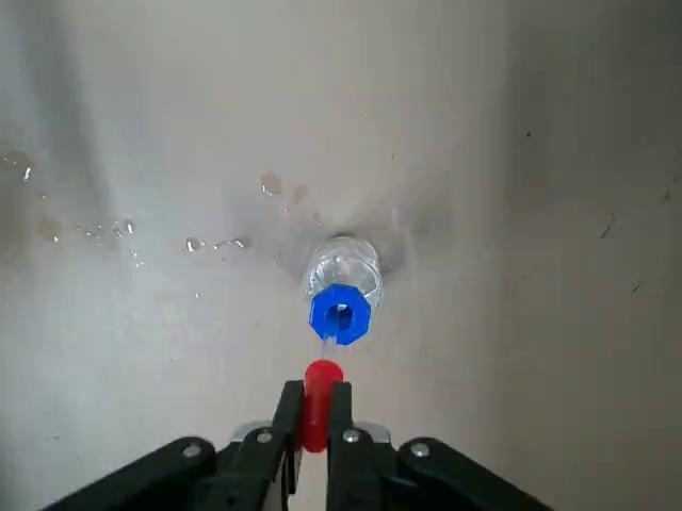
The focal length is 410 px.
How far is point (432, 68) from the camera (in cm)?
30.1
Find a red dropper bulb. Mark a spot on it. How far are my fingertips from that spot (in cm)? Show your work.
Where the fingertips would meet: at (319, 401), depth ≈ 15.6 cm
Red dropper bulb: at (323, 373), depth ≈ 15.7 cm
Ahead = object depth - fingertip depth = 15.7 - 15.6 = 0.1 cm
Right of the fingertips ≈ 0.1 cm
Down from the fingertips ≈ -1.0 cm
Distance = √(ahead² + right² + down²) = √(0.1² + 0.1² + (-1.0)²) = 1.0 cm
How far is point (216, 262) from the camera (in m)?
0.348
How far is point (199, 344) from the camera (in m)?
0.368
